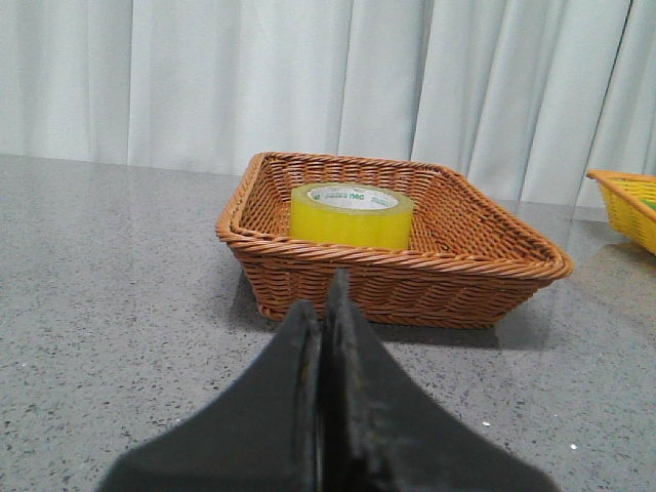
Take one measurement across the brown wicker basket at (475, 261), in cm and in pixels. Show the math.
Physical size ≈ 24.1 cm
Edge pixels: (216, 233), (559, 248)
Size in pixels = √((559 - 216)² + (248 - 233)²) = 343 px
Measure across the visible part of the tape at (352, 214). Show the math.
Physical size ≈ 10.4 cm
Edge pixels: (291, 208), (411, 219)
Size in pixels = √((411 - 291)² + (219 - 208)²) = 121 px
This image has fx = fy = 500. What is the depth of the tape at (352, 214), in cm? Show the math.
Depth = focal length · physical size / size in pixels = 500 · 10.4 / 121 = 43.0 cm
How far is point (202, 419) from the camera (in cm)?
6.9
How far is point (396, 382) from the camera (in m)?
0.081
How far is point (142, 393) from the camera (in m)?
0.267
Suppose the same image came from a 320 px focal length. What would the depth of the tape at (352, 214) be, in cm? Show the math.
Depth = focal length · physical size / size in pixels = 320 · 10.4 / 121 = 27.5 cm
